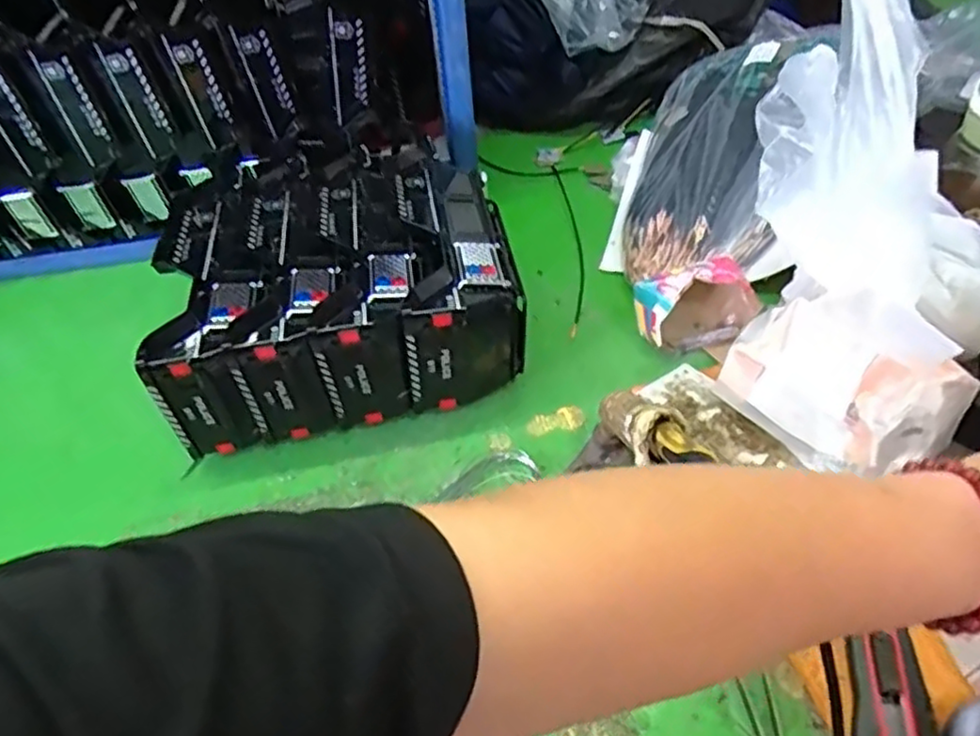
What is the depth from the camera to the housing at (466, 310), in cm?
55.9
